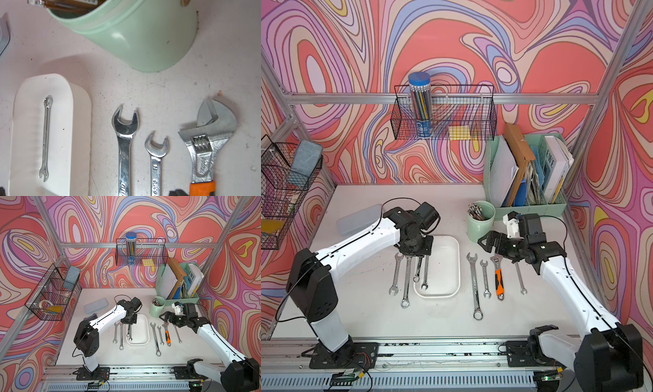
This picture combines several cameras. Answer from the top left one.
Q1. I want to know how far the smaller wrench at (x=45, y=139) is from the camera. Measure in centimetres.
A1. Around 32.8 cm

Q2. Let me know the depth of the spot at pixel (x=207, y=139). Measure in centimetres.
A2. Around 21.5 cm

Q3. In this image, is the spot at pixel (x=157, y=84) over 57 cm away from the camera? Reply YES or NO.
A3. NO

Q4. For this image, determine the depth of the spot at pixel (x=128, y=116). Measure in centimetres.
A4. Around 26.3 cm

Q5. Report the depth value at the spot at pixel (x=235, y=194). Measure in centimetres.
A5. Around 20.7 cm

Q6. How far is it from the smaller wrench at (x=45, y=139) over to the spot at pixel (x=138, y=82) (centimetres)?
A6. Around 22.8 cm

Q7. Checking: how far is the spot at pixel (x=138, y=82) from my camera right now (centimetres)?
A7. Around 26.3 cm

